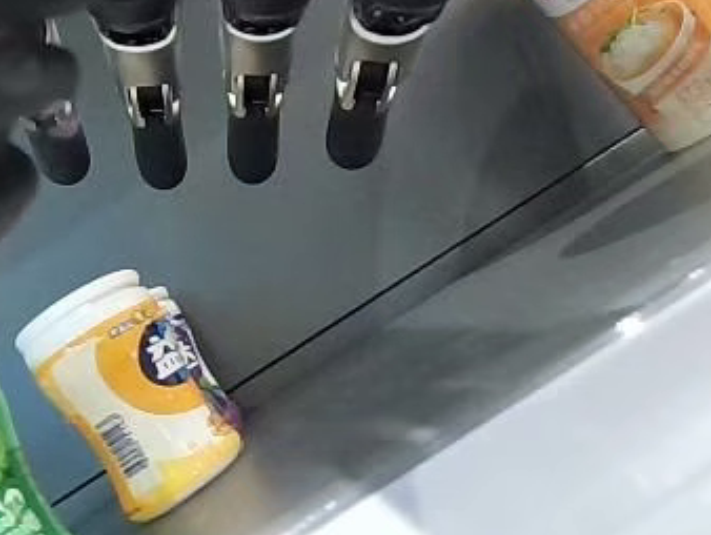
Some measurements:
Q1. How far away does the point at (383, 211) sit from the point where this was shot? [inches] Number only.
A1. 16.2

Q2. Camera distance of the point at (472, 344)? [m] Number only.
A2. 0.202

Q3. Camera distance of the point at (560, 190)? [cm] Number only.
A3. 43.1

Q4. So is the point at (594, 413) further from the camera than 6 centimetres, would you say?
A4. yes

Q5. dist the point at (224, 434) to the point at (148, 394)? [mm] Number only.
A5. 36

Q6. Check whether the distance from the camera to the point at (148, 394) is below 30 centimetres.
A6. yes

